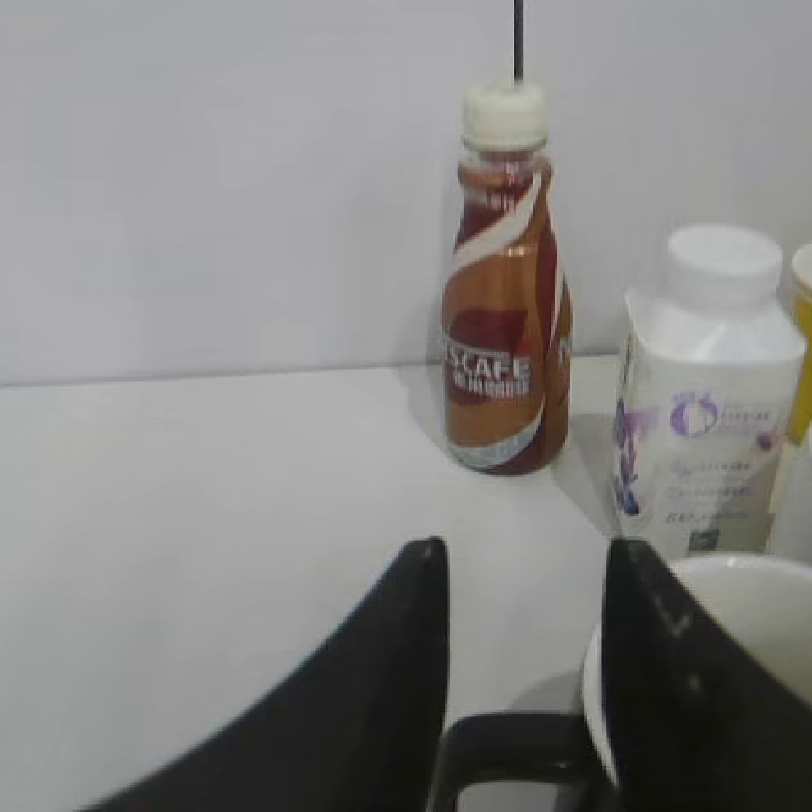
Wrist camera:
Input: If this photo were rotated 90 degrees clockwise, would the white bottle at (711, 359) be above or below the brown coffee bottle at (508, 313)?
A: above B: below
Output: B
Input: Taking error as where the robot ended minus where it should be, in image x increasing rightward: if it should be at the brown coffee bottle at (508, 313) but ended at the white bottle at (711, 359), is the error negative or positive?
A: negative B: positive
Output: B
